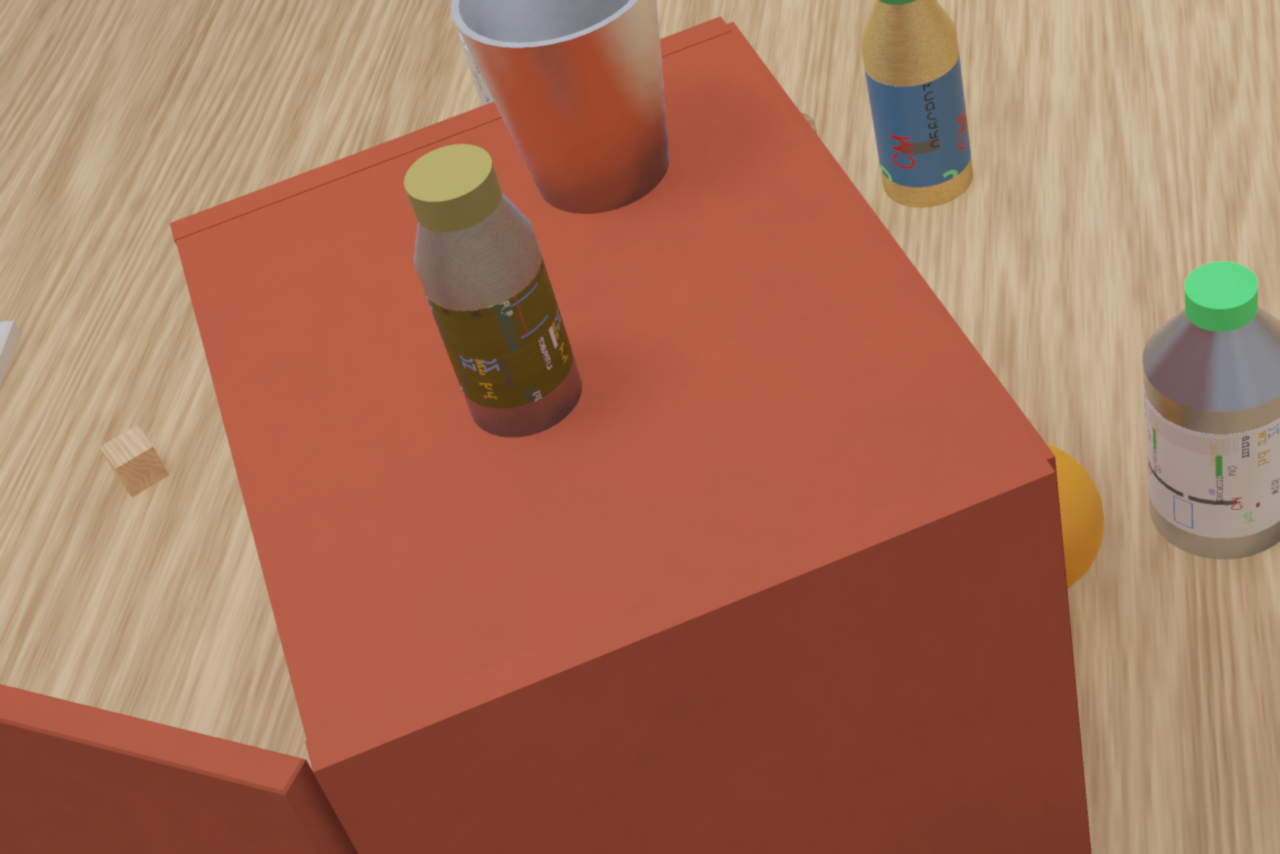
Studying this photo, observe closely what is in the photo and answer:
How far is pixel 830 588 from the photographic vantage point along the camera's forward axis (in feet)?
2.109

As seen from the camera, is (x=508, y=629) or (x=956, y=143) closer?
(x=508, y=629)

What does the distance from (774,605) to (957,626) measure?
0.076 m

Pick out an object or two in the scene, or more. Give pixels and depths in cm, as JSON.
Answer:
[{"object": "bottle", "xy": [490, 295], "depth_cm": 66.1}]

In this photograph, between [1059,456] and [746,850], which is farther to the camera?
[1059,456]

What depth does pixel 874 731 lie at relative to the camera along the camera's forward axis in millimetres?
700

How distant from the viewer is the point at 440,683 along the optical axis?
2.081 ft

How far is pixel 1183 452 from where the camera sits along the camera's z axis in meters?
0.867

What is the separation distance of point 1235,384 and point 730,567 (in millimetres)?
302

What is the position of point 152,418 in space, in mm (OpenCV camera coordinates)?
(-281, -5, 1138)

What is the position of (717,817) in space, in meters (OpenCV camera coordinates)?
(0.028, 0.139, 0.702)

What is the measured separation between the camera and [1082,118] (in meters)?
1.153

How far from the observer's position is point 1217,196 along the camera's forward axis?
1081mm

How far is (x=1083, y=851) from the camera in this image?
2.610 feet

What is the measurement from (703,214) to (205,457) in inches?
17.18

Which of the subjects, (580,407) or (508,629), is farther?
(580,407)

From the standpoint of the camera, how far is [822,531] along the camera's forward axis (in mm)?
646

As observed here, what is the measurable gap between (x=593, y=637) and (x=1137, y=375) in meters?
0.462
